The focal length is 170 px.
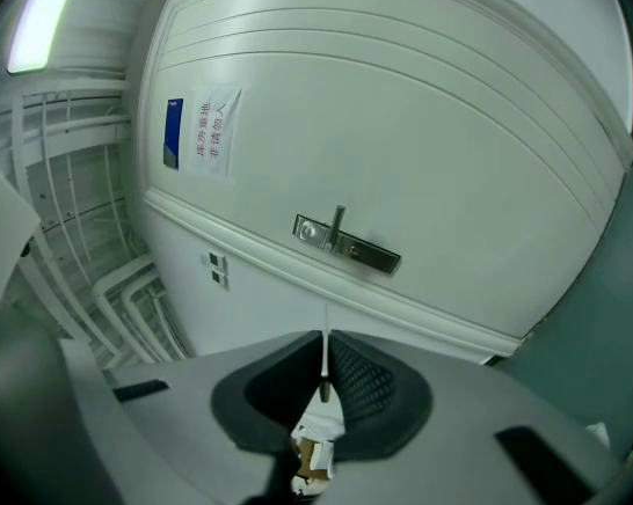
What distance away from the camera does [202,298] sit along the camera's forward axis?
3.315ft

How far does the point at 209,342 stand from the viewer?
1425 millimetres

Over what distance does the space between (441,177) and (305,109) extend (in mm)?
382

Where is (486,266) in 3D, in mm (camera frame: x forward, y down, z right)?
(393, 48, 510)

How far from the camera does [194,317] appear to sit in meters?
1.258

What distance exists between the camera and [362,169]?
402 millimetres

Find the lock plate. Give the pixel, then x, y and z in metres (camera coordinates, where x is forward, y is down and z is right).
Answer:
(347, 243), at (0.502, -0.025, 0.090)

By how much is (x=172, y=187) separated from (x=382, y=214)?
34.92 inches

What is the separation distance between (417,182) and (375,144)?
141mm

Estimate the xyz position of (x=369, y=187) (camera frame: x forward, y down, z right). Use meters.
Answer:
(0.417, -0.168, 0.134)

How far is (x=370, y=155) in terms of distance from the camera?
1.246 ft

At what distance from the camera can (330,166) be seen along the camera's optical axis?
0.423m

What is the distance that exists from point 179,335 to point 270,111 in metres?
2.532

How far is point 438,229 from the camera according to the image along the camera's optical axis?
404 mm

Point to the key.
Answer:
(325, 392)

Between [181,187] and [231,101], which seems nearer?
[231,101]

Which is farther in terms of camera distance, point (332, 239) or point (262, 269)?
point (262, 269)

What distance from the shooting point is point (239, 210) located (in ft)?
1.907
